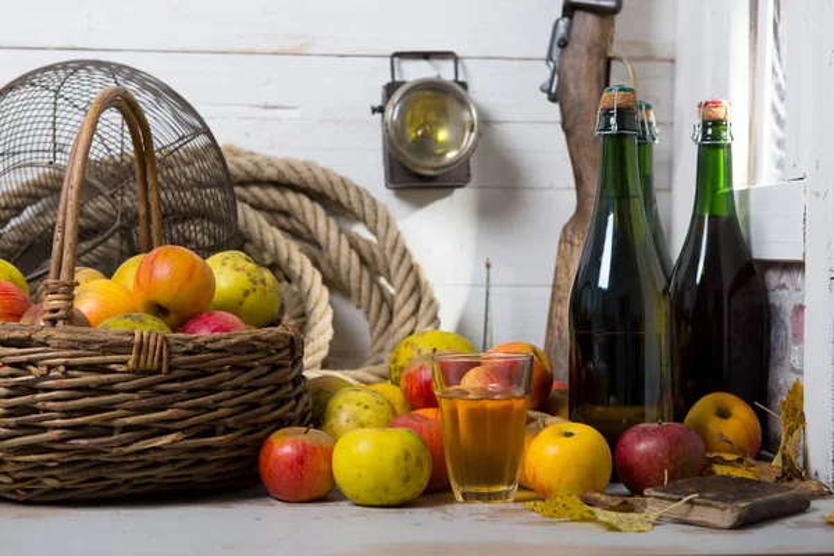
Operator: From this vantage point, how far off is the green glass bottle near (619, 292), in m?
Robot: ~1.389 m
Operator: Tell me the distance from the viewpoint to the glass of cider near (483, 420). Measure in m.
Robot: ~1.280 m
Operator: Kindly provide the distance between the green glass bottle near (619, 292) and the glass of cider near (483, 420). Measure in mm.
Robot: ~192 mm
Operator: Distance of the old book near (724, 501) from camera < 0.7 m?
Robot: No
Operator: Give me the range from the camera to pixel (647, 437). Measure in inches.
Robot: ~51.5 in
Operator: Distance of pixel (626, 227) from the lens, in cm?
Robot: ~140.8 cm
